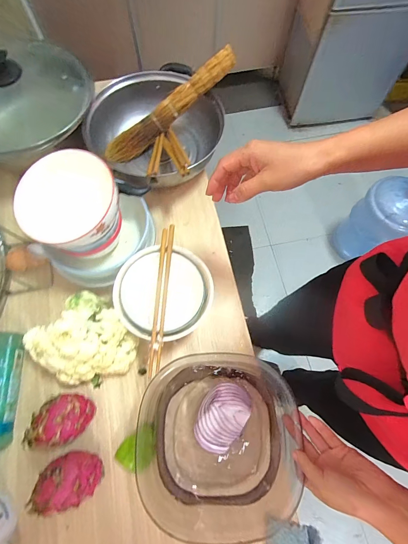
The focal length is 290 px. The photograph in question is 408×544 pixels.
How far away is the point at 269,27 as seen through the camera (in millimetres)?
1522

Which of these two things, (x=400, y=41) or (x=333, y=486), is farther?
(x=400, y=41)

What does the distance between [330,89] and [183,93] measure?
121.3cm

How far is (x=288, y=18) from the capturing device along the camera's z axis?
1.470 meters

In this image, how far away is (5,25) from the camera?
1105mm

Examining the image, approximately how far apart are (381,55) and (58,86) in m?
1.420

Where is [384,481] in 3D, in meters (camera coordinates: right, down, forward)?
(0.191, 0.222, 0.303)

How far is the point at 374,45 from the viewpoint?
122.3cm

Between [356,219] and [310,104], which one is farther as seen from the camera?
[310,104]

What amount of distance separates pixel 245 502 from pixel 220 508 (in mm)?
35

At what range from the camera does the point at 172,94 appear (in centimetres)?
55.8

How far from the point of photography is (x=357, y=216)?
125.0cm

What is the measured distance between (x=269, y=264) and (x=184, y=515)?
110.0cm

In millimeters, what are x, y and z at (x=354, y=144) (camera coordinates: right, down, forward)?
(150, -128, 285)

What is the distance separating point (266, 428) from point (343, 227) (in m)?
1.127

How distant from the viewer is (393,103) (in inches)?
61.50

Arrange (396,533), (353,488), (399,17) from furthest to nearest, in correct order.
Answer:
1. (399,17)
2. (353,488)
3. (396,533)

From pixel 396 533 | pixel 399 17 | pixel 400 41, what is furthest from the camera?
pixel 400 41

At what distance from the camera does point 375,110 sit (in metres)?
1.594

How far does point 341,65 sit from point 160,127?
1.193 m

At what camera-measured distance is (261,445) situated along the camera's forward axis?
1.427 ft

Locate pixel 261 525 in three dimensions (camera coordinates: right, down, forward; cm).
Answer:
(7.3, 32.2, 36.4)
